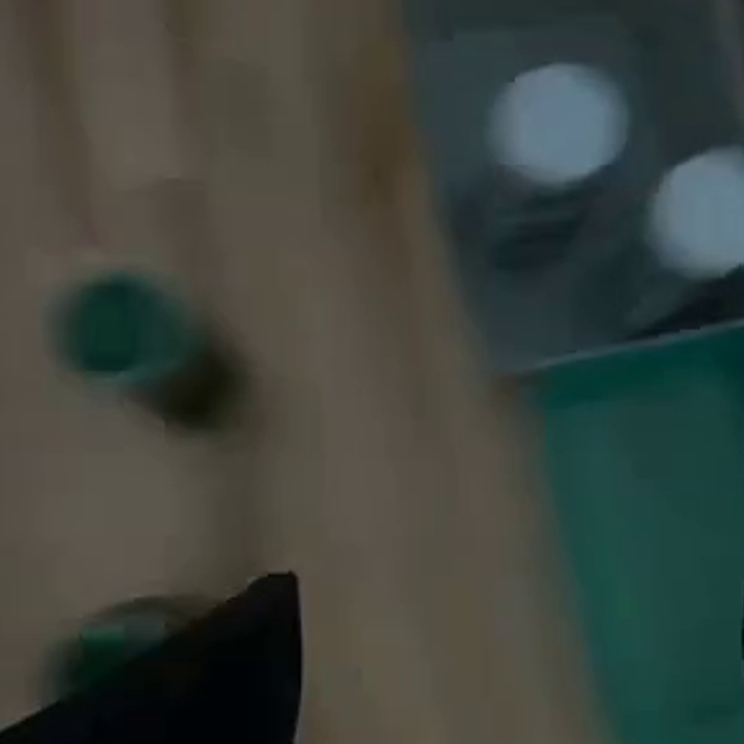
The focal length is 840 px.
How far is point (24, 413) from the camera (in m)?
0.394
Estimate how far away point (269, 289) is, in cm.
40.7
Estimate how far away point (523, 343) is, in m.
0.412
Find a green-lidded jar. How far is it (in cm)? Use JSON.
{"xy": [135, 343], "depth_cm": 29.4}
